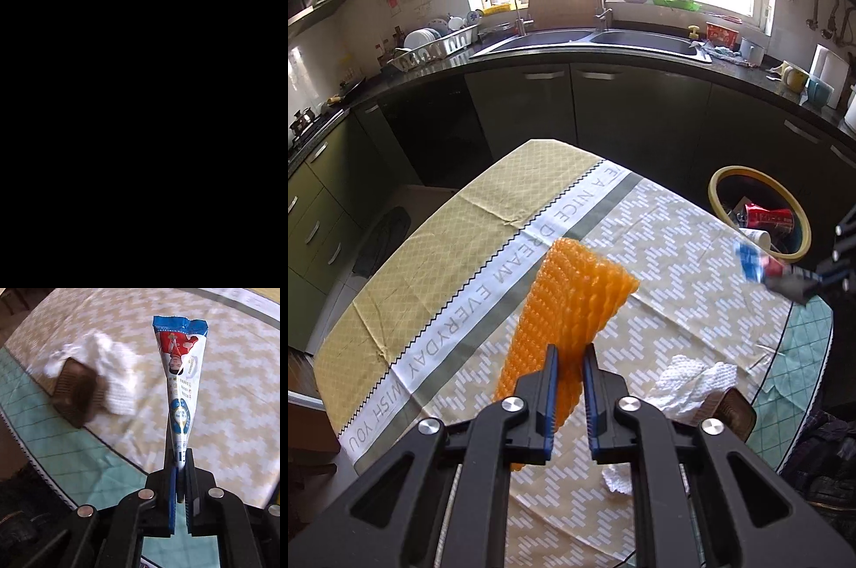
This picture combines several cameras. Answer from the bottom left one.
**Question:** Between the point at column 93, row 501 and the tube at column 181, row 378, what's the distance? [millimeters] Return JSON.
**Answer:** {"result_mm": 180}

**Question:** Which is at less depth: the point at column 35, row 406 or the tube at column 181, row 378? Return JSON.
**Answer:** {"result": "tube at column 181, row 378"}

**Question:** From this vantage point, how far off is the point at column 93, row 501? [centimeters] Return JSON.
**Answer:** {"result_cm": 21}

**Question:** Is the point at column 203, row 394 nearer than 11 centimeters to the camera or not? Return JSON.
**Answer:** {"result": false}

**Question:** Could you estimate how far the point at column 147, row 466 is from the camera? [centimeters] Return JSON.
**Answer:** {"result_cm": 21}

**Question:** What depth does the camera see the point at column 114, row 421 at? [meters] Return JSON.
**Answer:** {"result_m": 0.23}

